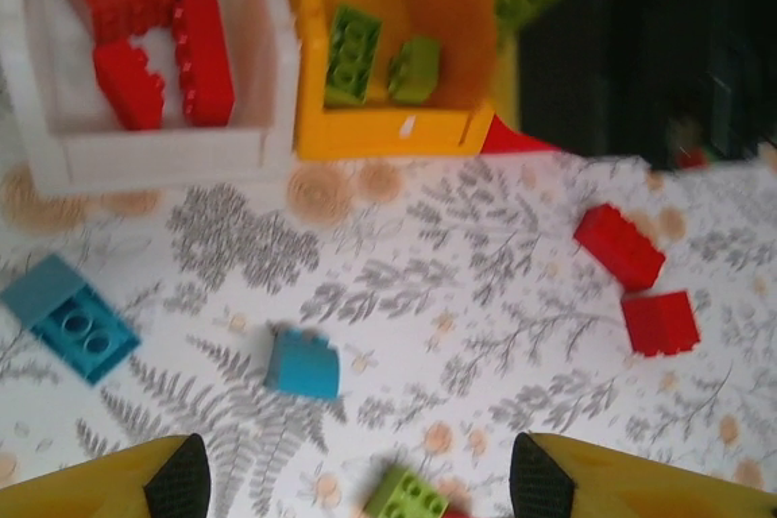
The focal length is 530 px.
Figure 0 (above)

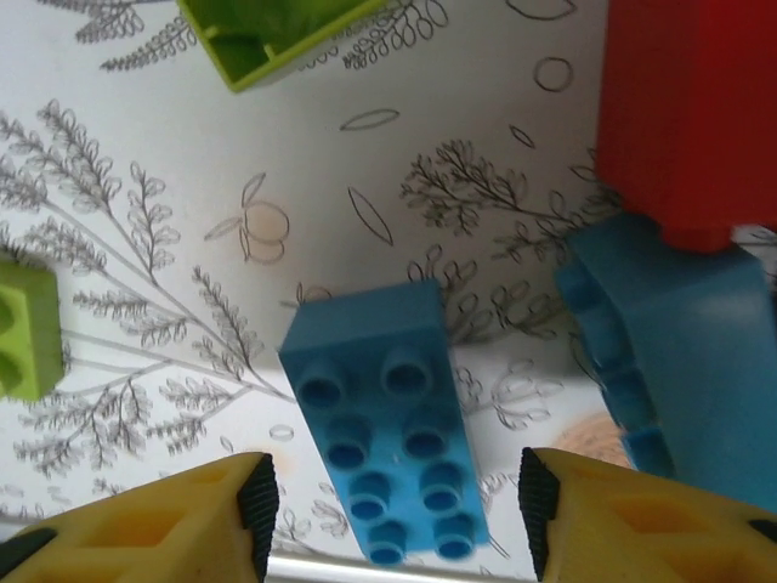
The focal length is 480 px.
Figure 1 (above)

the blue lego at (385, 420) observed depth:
93mm
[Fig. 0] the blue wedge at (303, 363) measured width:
38mm
